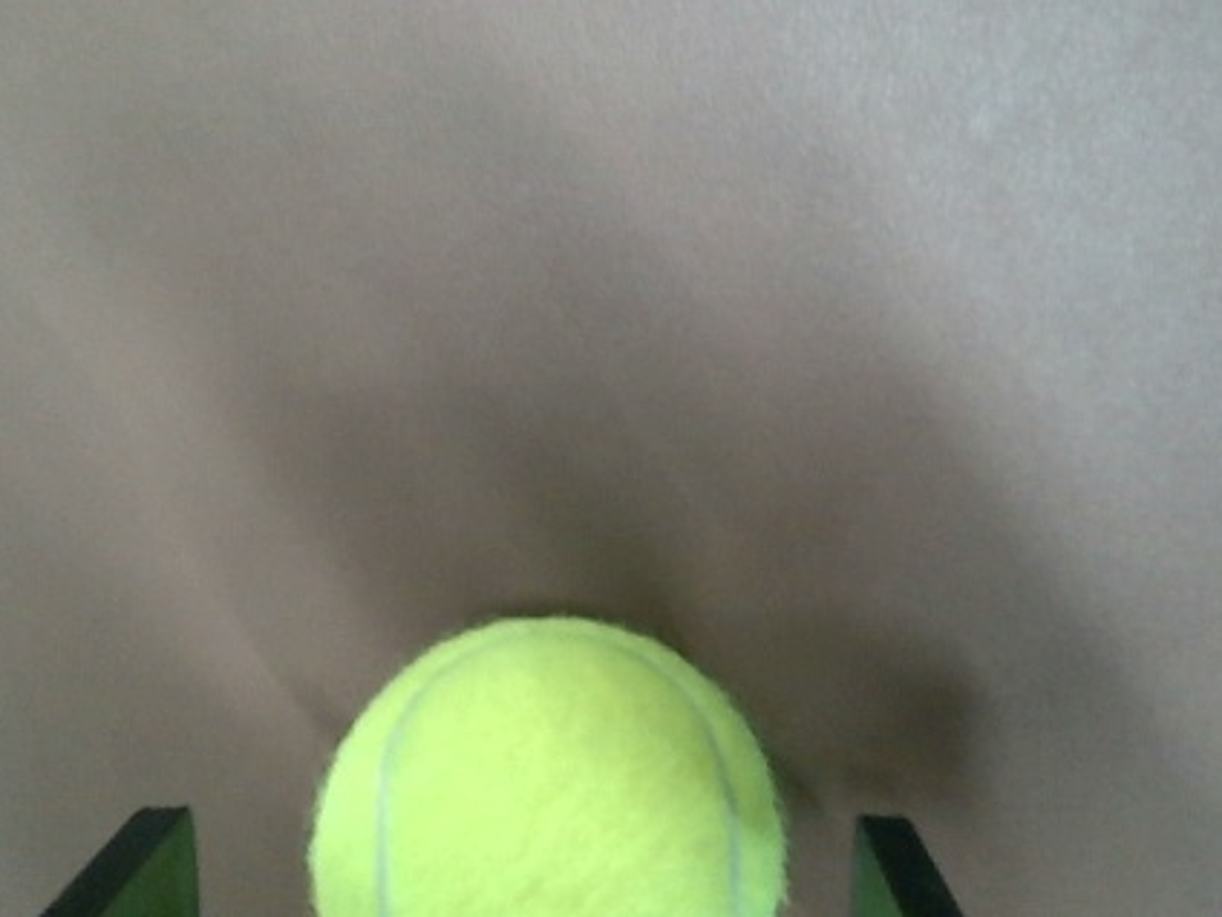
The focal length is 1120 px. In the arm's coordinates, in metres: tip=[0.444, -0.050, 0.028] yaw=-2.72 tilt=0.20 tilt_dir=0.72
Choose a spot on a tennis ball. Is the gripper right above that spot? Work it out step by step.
Tennis ball: pixel (549, 843)
Where the gripper would land: (536, 843)
Gap right in the picture ≈ 0.007 m
Gap up in the picture ≈ 0.013 m
Picture right, in the arm's axes = (cos(yaw), sin(yaw)) = (cos(-2.72), sin(-2.72)) = (-0.912, -0.409)
Picture up, in the arm's axes = (-sin(yaw), cos(yaw)) = (0.409, -0.912)
Move = gap right × picture right + gap up × picture up = 0.007 × (-0.912, -0.409) + 0.013 × (0.409, -0.912) = (-0.001, -0.015) m
New position = tip + move = (0.444, -0.050) + (-0.001, -0.015) = (0.443, -0.065) m
Length of the move = √((-0.001)² + (-0.015)²) = 0.015 m
Lined up (within 0.02 m)? 0.015 < 0.02, so yes
